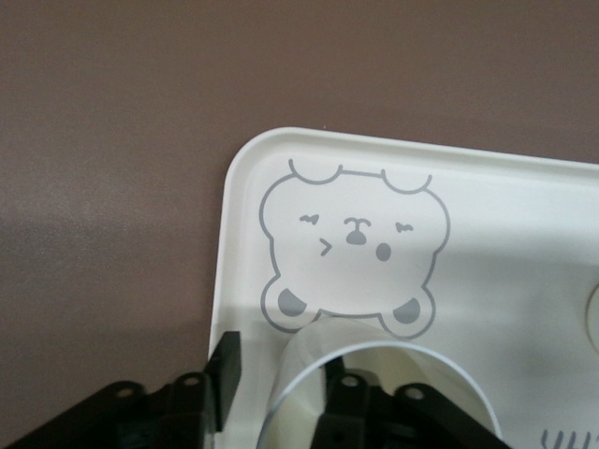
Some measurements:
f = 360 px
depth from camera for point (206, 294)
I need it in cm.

18.8 centimetres

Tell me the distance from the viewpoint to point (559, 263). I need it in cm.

20.4 centimetres

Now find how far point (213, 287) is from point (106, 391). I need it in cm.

8.2 centimetres

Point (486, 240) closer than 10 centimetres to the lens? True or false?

false

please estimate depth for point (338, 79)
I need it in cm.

19.9 centimetres

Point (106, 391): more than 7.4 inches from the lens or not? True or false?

false

